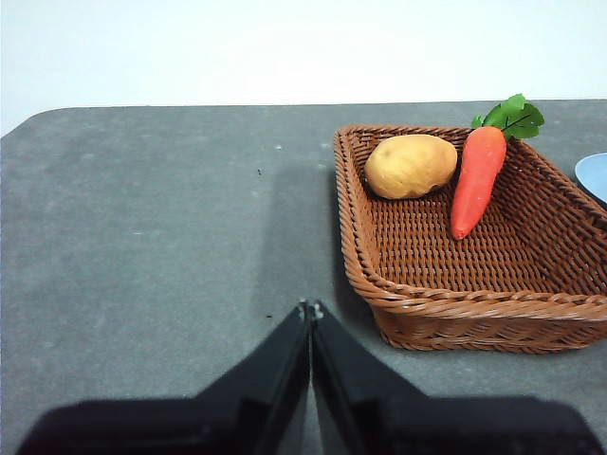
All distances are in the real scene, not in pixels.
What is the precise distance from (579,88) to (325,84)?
44.4 cm

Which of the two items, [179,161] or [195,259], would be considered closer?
[195,259]

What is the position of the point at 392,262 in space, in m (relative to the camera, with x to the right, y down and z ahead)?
(0.066, 0.028, 0.351)

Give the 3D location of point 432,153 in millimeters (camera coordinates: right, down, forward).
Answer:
(116, -71, 410)

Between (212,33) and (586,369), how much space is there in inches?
24.67

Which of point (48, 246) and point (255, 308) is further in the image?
point (48, 246)

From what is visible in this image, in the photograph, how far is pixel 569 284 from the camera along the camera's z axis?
31.7cm

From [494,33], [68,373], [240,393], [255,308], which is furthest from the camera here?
[494,33]

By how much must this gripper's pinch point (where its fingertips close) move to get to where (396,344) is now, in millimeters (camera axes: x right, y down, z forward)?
(56, 49, 149)

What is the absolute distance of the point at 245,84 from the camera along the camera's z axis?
27.30 inches

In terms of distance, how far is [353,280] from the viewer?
258mm

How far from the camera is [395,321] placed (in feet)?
0.85

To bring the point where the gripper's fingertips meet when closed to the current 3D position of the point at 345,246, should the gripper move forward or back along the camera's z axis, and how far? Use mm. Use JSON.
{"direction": "forward", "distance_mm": 153}

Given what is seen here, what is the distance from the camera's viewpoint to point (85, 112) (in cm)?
67.8

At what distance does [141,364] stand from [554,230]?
0.32 m

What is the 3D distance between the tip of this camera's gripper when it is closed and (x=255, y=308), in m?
0.18

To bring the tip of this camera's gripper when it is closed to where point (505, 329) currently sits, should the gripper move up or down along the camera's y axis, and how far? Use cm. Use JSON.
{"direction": "down", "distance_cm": 3.4}

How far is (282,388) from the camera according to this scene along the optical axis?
0.08m

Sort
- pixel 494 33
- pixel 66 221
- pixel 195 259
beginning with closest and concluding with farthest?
pixel 195 259
pixel 66 221
pixel 494 33

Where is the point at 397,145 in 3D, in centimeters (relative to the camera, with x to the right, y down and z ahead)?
(8.3, -7.9, 41.2)

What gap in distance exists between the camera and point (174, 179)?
477 mm

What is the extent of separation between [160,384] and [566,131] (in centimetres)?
65.1

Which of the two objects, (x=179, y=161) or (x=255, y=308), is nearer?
(x=255, y=308)

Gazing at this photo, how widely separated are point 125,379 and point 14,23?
618 millimetres

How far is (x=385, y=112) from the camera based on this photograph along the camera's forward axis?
0.69m

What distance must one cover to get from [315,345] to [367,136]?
384 mm

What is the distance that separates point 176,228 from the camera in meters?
0.40
